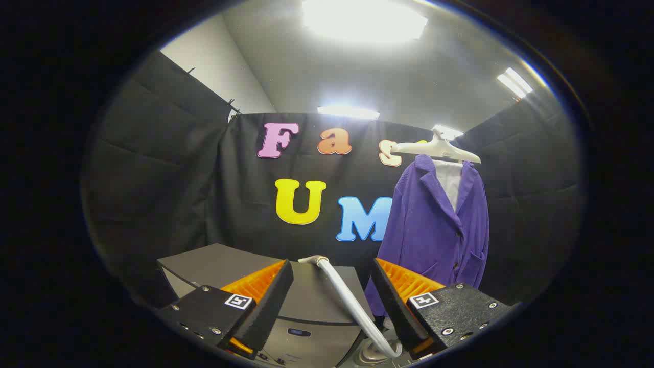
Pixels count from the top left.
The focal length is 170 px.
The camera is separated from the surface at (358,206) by 1036 millimetres.
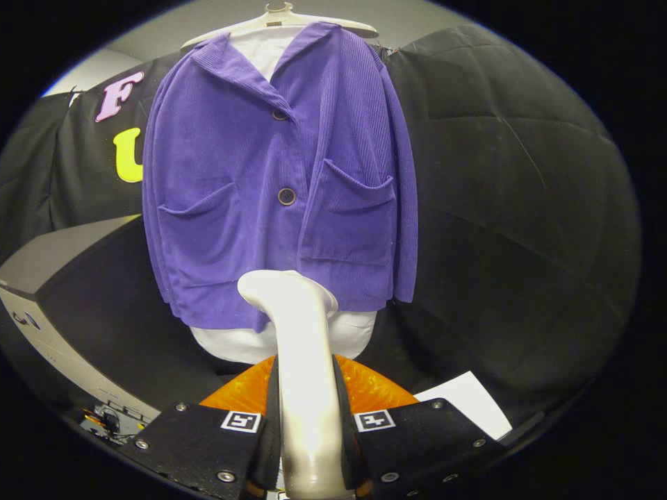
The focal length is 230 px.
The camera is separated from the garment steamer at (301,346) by 117 millimetres.
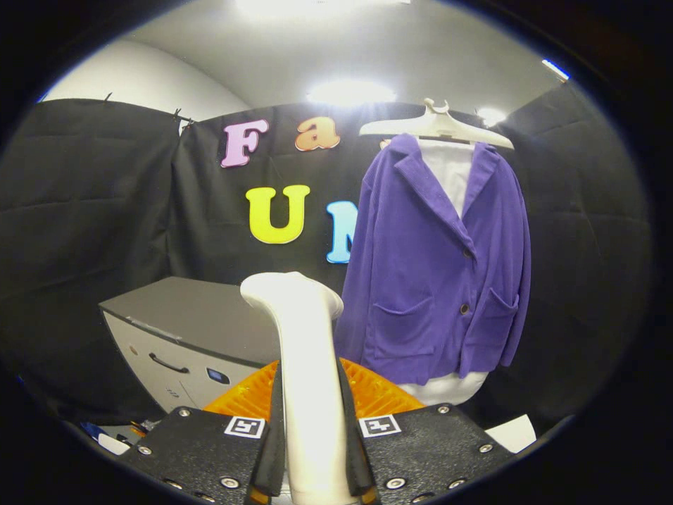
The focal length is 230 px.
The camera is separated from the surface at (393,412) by 75 millimetres.
